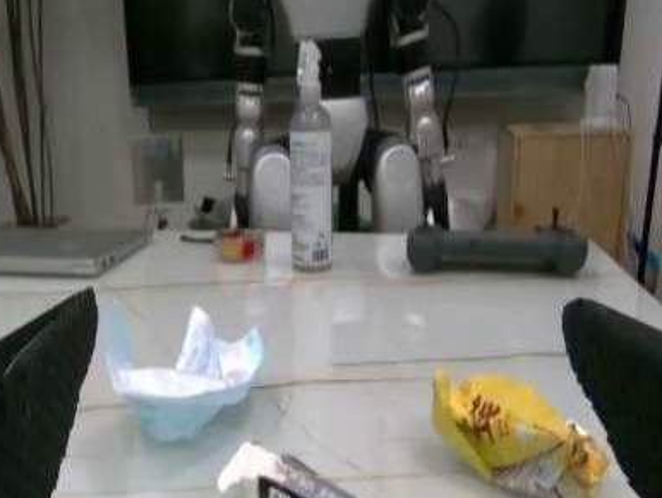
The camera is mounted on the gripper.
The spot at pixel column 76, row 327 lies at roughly 10.6 centimeters from the camera.
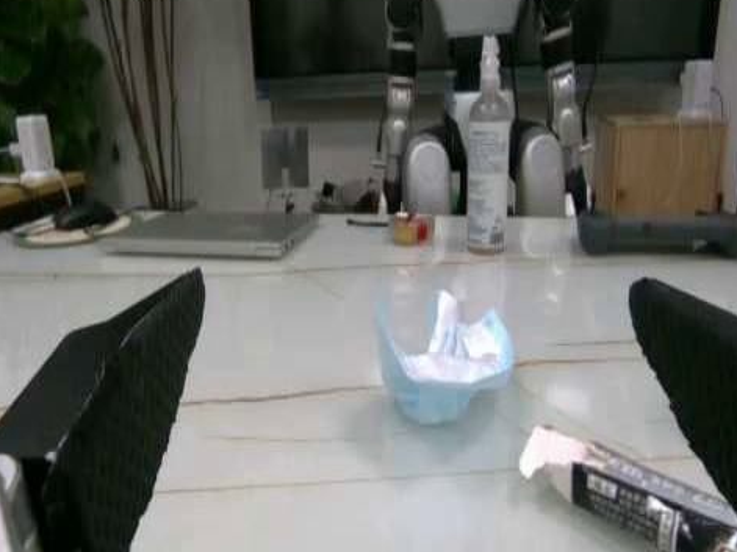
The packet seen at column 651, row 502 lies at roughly 26.1 centimeters from the camera.
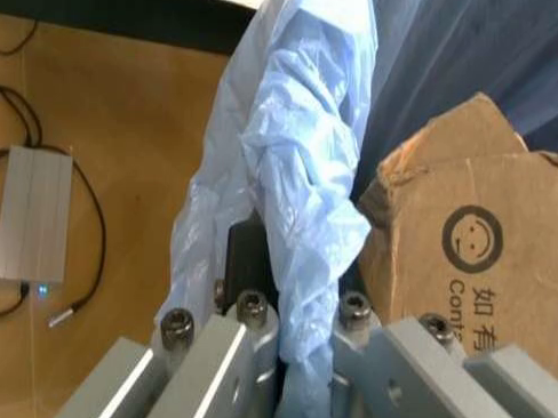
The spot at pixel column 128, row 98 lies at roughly 107.3 centimeters from the camera.
